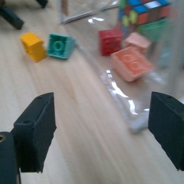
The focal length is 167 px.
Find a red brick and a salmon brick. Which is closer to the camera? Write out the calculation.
Red brick: at (111, 41), depth ≈ 23.3 cm
Salmon brick: at (132, 63), depth ≈ 21.0 cm
Depths: 21.0 < 23.3
Answer: salmon brick
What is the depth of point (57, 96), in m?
0.215
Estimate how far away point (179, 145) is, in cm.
7.3
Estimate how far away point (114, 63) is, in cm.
22.5
